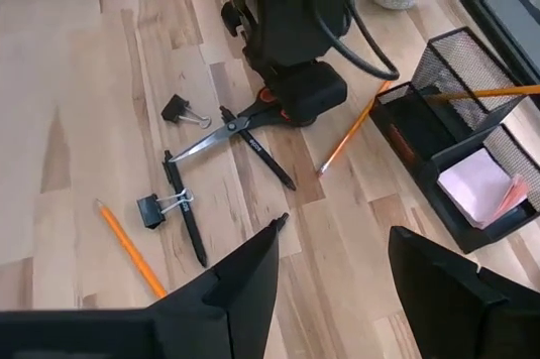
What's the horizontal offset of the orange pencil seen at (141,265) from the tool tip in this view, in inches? left 7.0 in
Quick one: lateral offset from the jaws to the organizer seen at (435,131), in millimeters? right 138 mm
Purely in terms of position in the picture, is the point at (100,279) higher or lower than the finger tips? lower
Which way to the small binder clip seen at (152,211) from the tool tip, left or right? left
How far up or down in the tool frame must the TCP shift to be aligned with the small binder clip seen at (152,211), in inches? down 3.6 in
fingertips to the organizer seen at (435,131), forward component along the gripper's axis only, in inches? 11.2 in
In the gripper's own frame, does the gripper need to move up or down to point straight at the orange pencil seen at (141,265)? down
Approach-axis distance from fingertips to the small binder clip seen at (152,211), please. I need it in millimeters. 212 mm
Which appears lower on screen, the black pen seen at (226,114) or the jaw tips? the jaw tips
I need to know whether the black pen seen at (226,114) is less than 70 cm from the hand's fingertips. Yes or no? yes
